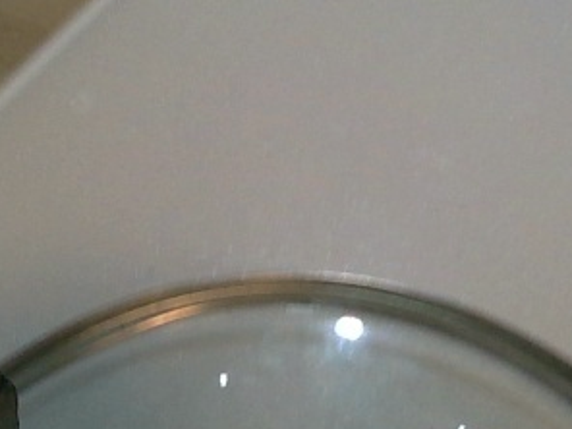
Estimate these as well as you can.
The actual distance between the spot at pixel (555, 228) and the spot at pixel (248, 400) is close to 12.1 cm.
The spot at pixel (555, 228) appears at a camera distance of 26.0 cm.
Of the spot at pixel (524, 49) and the spot at pixel (207, 196), the shallower in depth is the spot at pixel (207, 196).
The range from the camera to the spot at pixel (232, 111) is 29.4 cm.
The spot at pixel (286, 211) lies at roughly 26.1 cm from the camera.
